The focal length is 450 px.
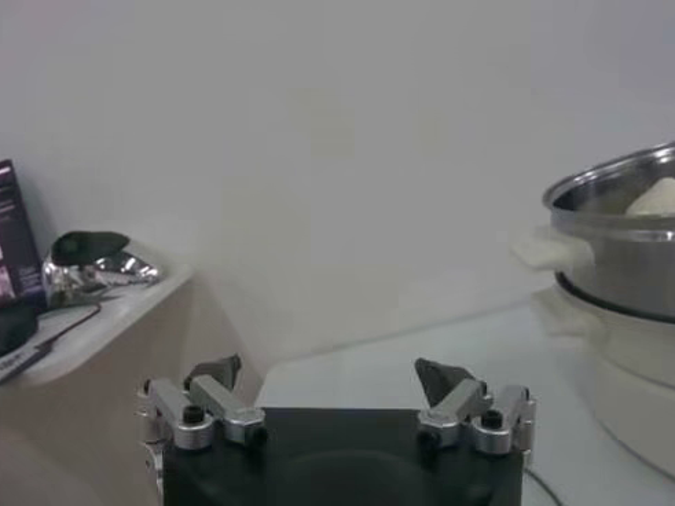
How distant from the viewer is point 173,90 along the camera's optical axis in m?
0.702

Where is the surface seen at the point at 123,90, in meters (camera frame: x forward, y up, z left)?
(0.707, 0.262, 0.345)

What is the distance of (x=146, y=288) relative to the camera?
677 millimetres

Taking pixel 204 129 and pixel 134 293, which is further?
pixel 204 129

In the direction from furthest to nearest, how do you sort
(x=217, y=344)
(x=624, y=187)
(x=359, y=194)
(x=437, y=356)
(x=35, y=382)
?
(x=217, y=344) > (x=359, y=194) > (x=437, y=356) > (x=624, y=187) > (x=35, y=382)

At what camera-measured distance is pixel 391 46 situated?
67.0 centimetres

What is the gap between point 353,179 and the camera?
0.717 meters

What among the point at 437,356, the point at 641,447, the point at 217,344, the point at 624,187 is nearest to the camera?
the point at 641,447

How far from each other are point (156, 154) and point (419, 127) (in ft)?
1.393

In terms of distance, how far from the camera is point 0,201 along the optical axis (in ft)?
2.420

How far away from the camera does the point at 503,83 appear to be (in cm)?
67.4

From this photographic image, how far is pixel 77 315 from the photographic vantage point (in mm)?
611

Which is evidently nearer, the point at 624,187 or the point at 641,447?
the point at 641,447

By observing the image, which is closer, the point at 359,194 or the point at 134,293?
the point at 134,293

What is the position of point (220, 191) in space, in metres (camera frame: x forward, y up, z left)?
(0.734, 0.100, 0.192)

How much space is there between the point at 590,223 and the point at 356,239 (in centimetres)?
42.4

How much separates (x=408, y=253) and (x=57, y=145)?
61.5cm

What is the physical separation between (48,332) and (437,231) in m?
0.580

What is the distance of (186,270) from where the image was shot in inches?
29.61

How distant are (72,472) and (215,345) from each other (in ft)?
1.407

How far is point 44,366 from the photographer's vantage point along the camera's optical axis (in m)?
0.435

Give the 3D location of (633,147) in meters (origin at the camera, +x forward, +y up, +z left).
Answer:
(0.682, 0.154, -0.432)

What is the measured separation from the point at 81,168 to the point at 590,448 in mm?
804
